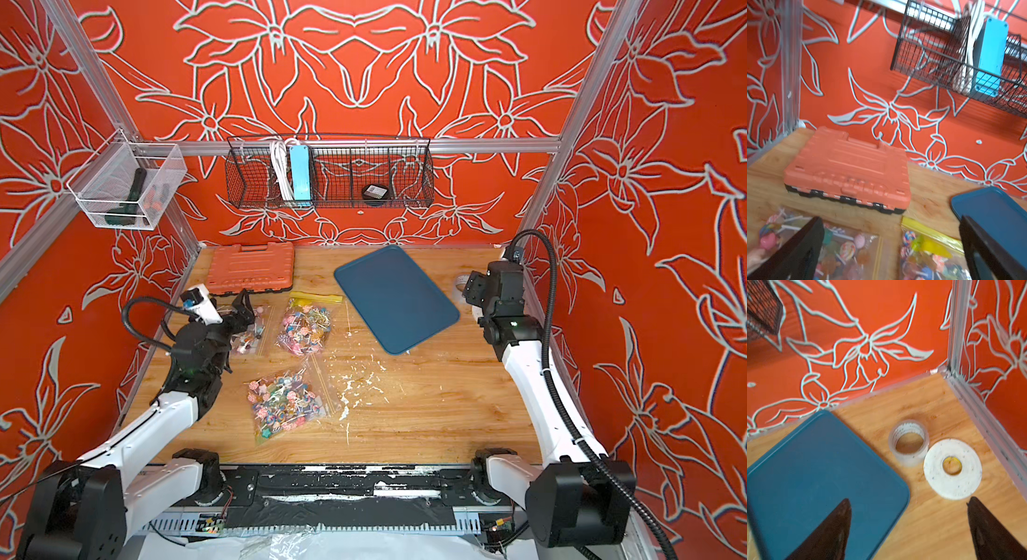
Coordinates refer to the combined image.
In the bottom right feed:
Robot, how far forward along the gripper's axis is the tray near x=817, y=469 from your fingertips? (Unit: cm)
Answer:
22.9
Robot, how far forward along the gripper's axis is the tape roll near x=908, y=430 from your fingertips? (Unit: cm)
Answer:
28.2
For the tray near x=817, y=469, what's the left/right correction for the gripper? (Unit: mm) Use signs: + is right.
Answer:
-233
